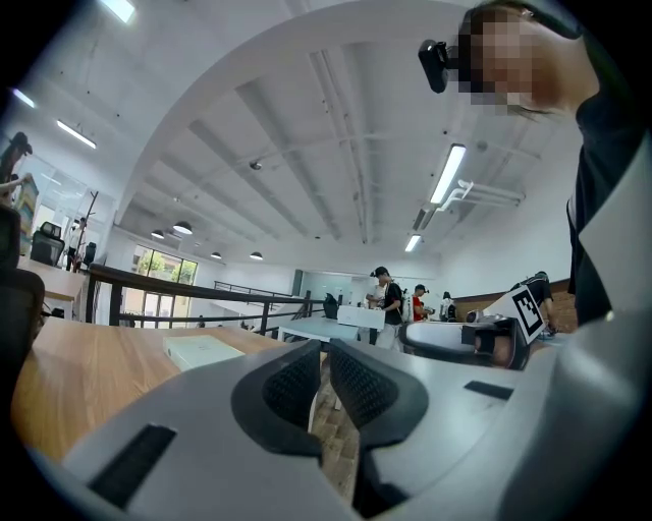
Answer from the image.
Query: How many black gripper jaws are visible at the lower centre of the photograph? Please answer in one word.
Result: Two
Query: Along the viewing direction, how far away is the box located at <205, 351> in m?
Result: 0.48 m.
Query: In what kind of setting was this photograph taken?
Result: It was taken in a large indoor room with a high white ceiling.
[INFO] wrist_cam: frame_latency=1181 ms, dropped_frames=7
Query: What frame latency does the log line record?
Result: The log line records a frame latency of 1181 ms.
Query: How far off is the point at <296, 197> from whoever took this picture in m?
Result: 4.43 m.
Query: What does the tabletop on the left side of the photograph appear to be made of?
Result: The tabletop appears to be made of wood.
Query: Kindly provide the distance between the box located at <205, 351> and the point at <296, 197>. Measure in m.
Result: 4.61 m.
